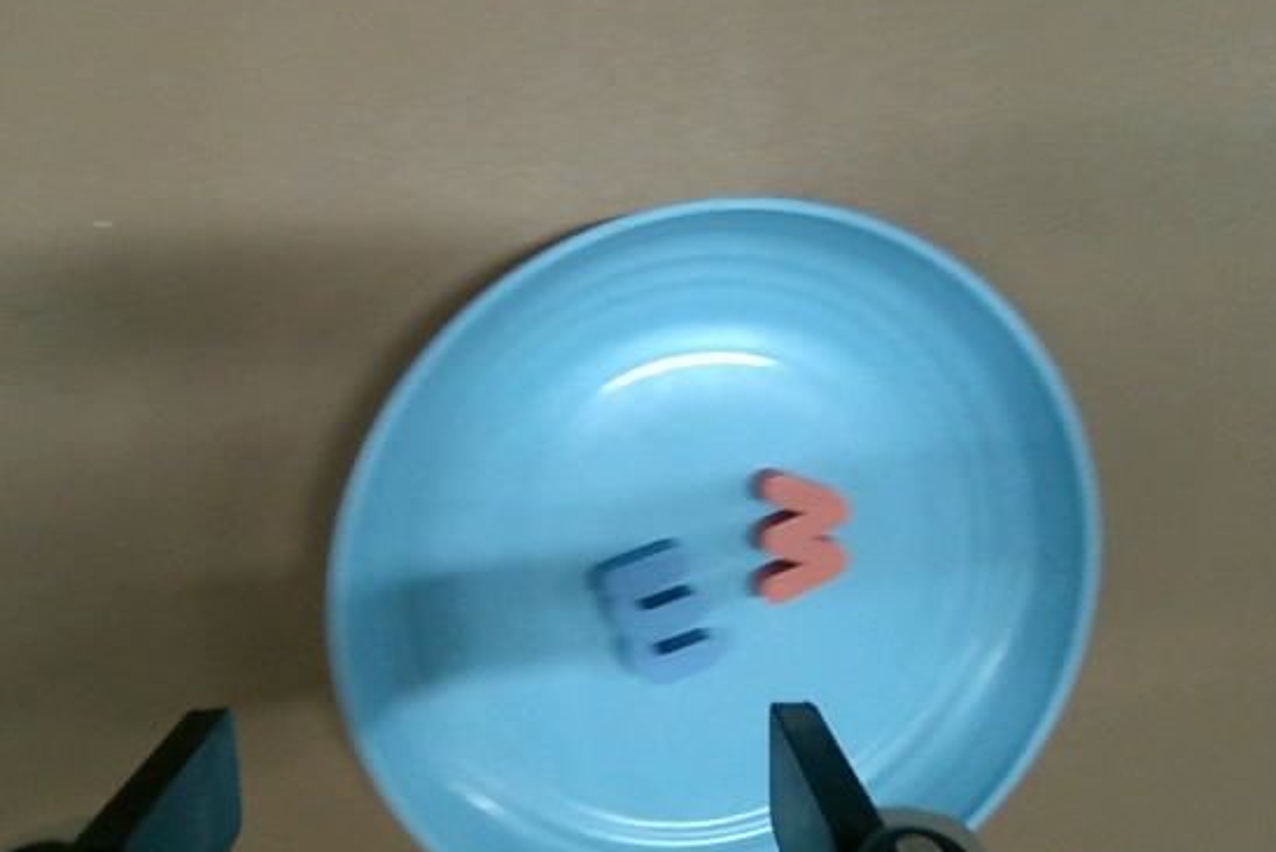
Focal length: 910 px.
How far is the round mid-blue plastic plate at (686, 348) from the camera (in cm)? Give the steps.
Real size ≈ 19.6 cm
Edges: (356, 739), (1063, 385)
Size in pixels = sqrt((1063 - 356)^2 + (739 - 385)^2) = 791 px
Depth = focal length * real size / size in pixels = 910 * 19.6 / 791 = 22.5 cm
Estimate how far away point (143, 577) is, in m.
0.228
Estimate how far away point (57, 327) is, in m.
0.216
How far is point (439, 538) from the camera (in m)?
0.227
